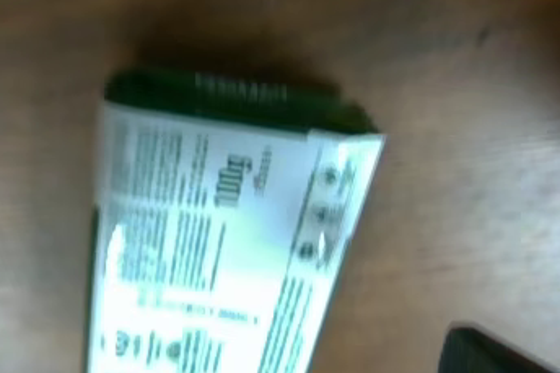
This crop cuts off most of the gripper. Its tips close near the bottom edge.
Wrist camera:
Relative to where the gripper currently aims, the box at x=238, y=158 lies 0.01 m right and 0.03 m up.
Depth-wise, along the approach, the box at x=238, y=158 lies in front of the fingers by 0.02 m.
